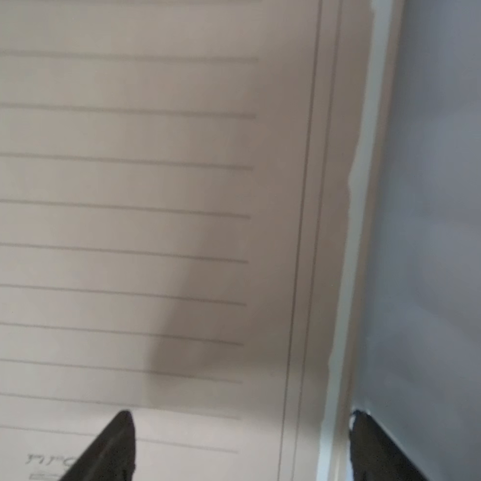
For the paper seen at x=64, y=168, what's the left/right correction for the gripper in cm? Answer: left: 4.7
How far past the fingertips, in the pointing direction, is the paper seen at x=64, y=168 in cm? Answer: 2.2
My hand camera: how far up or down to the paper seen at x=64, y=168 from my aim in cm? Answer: up: 6.5
